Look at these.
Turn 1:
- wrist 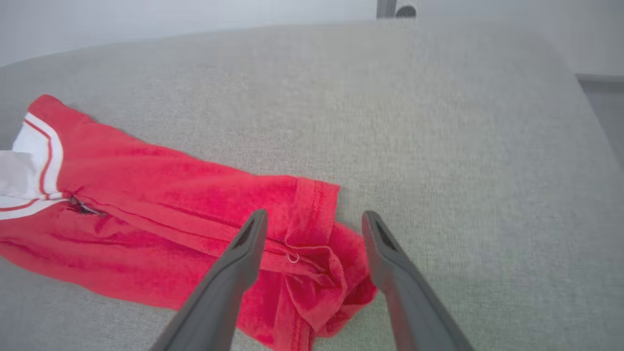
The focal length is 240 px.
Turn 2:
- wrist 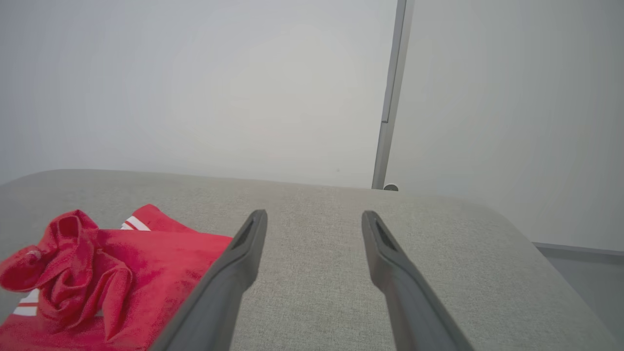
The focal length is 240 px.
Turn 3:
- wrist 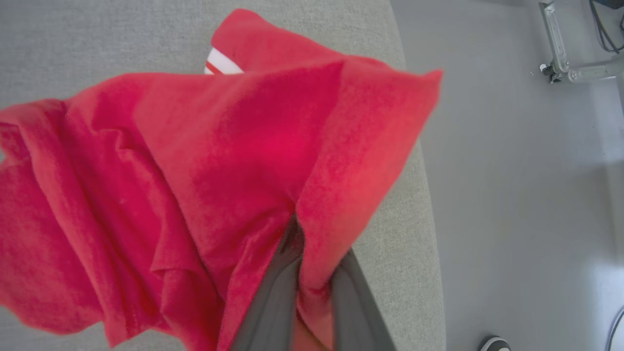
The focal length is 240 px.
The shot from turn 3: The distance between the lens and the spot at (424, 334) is 172 mm.
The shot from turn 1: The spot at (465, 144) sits 209 mm from the camera.
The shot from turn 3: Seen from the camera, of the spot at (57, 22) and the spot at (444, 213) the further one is the spot at (444, 213).
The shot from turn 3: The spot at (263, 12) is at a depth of 202 mm.
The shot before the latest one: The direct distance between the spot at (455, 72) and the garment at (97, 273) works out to 740 mm.
